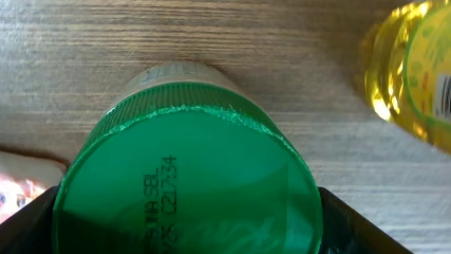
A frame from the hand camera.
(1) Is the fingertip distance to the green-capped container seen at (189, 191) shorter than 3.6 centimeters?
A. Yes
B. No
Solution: A.
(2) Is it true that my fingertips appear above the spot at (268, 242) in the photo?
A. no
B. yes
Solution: B.
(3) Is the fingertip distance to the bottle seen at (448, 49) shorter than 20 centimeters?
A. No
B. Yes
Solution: B.
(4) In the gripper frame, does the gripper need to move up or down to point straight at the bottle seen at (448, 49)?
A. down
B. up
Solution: B.
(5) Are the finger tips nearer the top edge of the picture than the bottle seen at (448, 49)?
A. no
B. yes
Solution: A.
